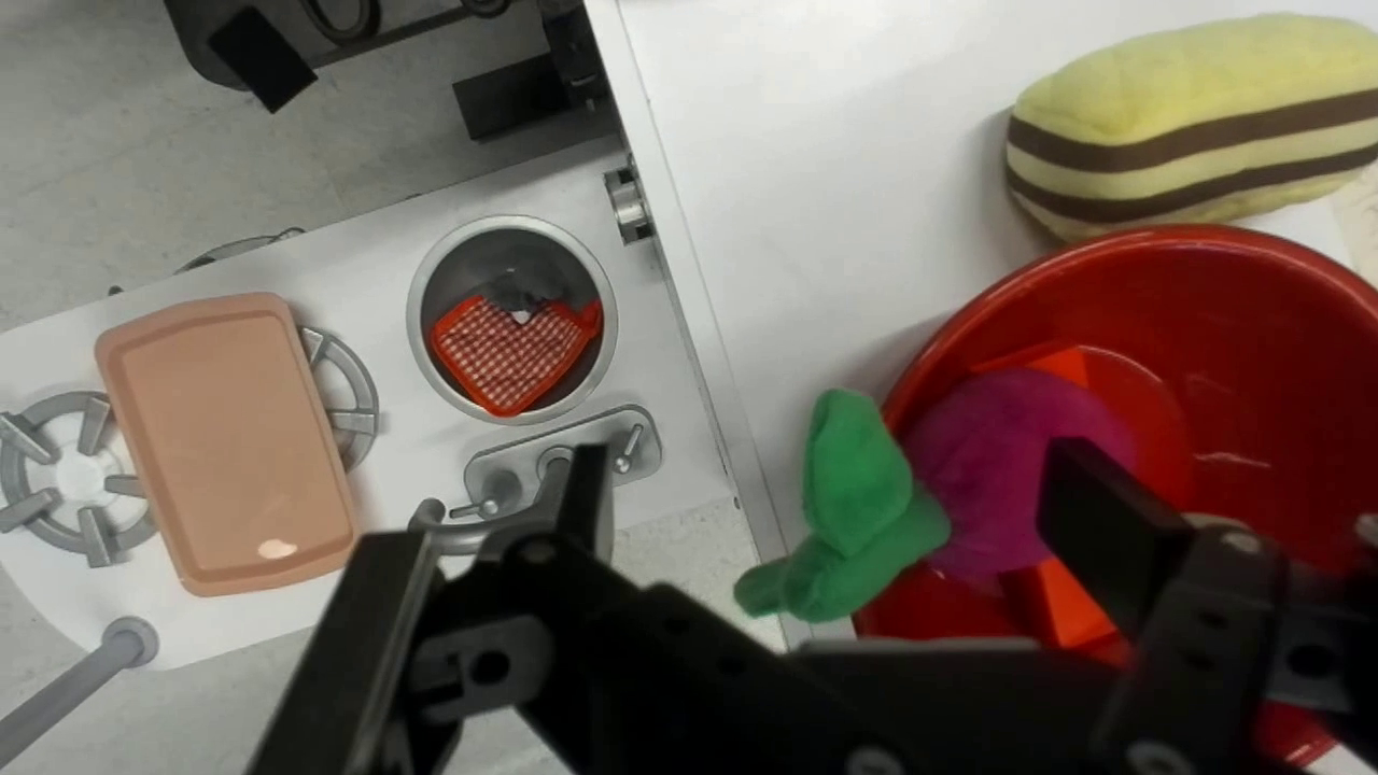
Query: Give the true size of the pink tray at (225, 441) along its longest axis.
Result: 22.6 cm
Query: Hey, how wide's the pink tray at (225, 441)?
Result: 15.1 cm
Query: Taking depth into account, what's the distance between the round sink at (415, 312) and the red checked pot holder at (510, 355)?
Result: 7.9 cm
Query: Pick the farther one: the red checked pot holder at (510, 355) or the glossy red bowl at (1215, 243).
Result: the red checked pot holder
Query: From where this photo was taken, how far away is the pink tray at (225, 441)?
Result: 60.0 cm
